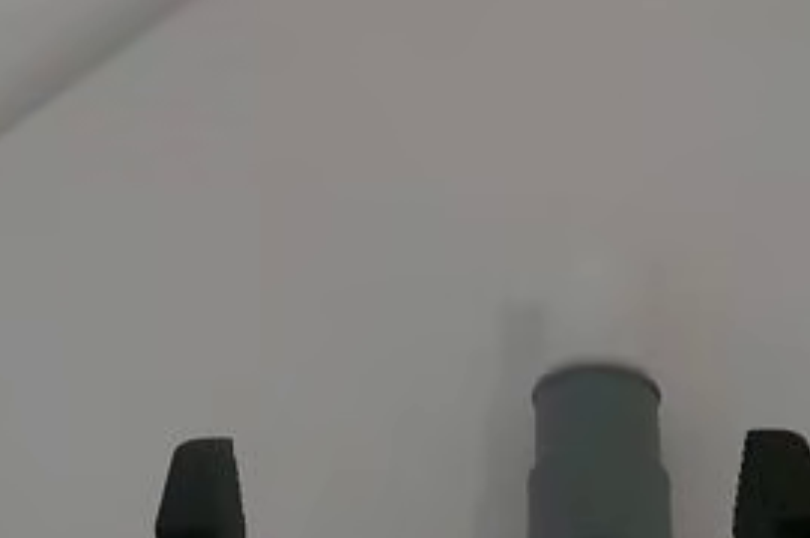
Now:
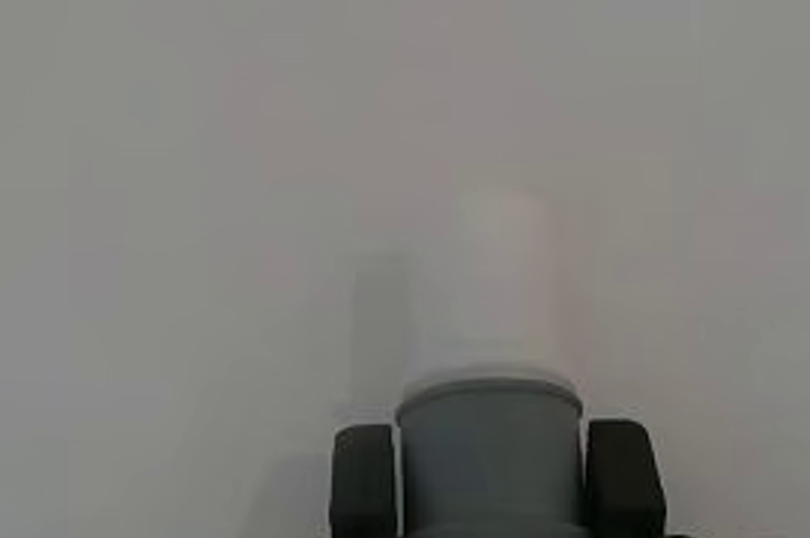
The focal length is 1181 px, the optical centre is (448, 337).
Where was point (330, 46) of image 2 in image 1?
[435, 252]
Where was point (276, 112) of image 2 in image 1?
[396, 294]
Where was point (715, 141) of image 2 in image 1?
[692, 319]
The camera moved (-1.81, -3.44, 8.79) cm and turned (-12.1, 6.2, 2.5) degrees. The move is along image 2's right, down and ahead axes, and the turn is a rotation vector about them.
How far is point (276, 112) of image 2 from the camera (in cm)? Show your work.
Same point in image 1: (396, 294)
Lens distortion: small
Corrected for the turn = (396, 294) rotated by (12.1, -6.2, -2.5) degrees = (255, 42)
Disparity in y = 42 - 112 = -70 px
Pixels from centre = 42 - 337 = -295 px
Depth = (focal length * move down - pixels from centre * move ahead) / disparity = (1181 * (-3.44) - (-295) * 8.79) / (-70) = (-4062.64 - (-2593.05)) / (-70) = -1469.59 / (-70) = 21.0 cm
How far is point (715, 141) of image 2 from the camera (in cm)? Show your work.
Same point in image 1: (692, 319)
Lens distortion: small
Corrected for the turn = (692, 319) rotated by (12.1, -6.2, -2.5) degrees = (559, 59)
Disparity in x = 559 - 715 = -156 px
Pixels from centre = 559 - 448 = 111 px
Depth = (focal length * move right - pixels from centre * move ahead) / disparity = (1181 * (-1.81) - 111 * 8.79) / (-156) = (-2137.61 - 975.69) / (-156) = -3113.3 / (-156) = 20.0 cm
